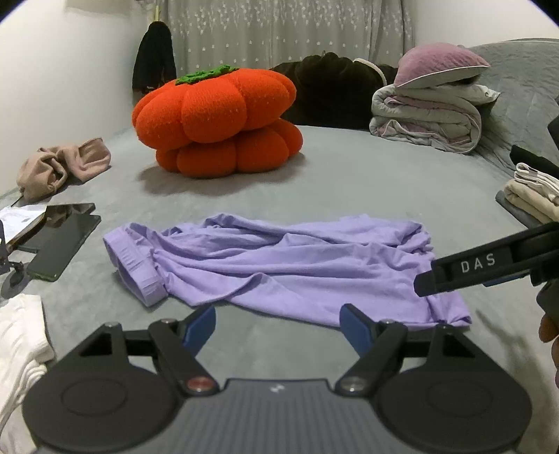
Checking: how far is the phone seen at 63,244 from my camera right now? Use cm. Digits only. 32.6
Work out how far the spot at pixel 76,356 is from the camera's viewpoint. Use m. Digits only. 0.063
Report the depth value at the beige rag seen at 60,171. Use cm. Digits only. 54.9
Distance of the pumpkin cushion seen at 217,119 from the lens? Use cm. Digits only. 41.3
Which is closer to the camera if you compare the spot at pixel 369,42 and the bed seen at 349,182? bed seen at 349,182
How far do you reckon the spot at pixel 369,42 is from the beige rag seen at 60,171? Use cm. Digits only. 256.1
